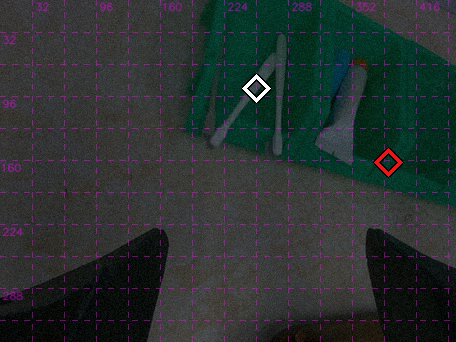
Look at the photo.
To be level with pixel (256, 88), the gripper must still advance 25cm.
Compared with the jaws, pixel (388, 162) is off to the right.
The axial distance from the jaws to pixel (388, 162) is 21cm.
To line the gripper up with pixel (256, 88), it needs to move 1cm left.
